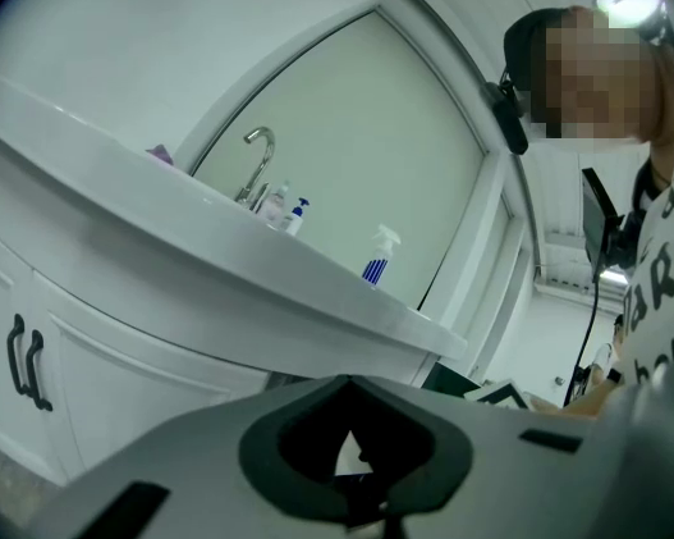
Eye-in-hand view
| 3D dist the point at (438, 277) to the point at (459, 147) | 1.075 m |
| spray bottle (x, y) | (379, 257) |
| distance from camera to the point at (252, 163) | 0.700 m |
